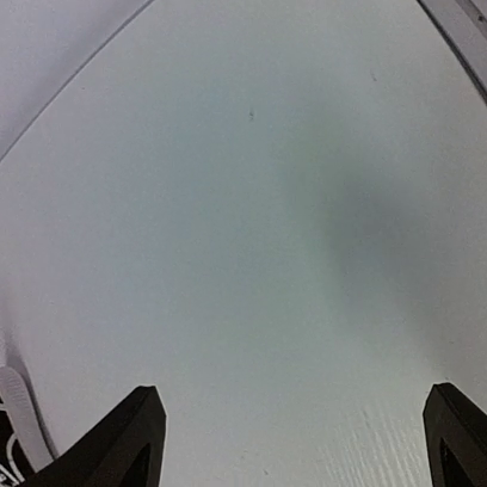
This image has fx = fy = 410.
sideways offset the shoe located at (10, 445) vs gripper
29.8 cm left
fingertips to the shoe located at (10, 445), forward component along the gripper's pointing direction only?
approximately 10.1 cm
